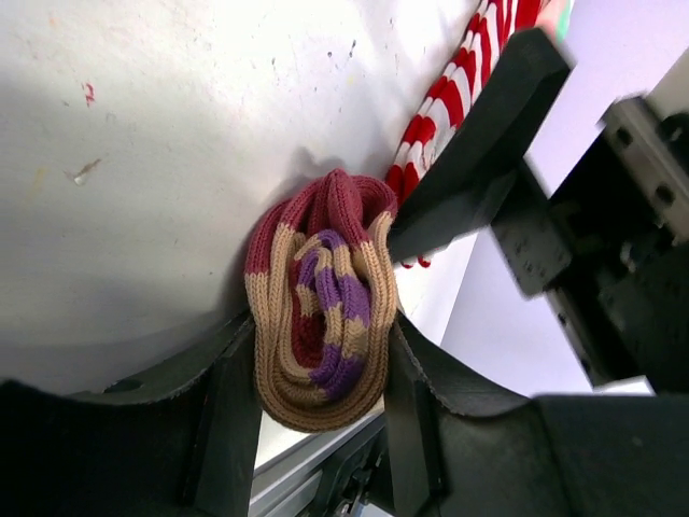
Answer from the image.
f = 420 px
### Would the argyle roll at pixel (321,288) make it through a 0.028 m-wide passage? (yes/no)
No.

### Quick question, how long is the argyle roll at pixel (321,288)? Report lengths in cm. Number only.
7.9

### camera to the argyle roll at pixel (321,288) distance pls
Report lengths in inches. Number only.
4.8

